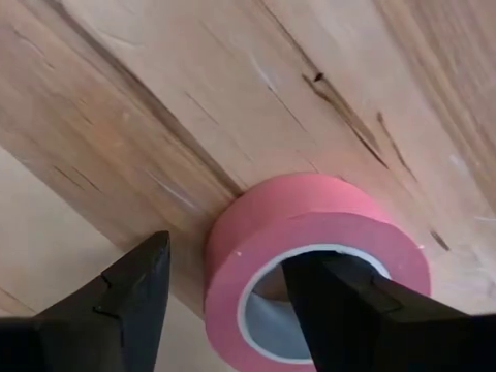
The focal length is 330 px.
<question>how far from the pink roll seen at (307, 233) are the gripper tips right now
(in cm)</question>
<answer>3.2</answer>
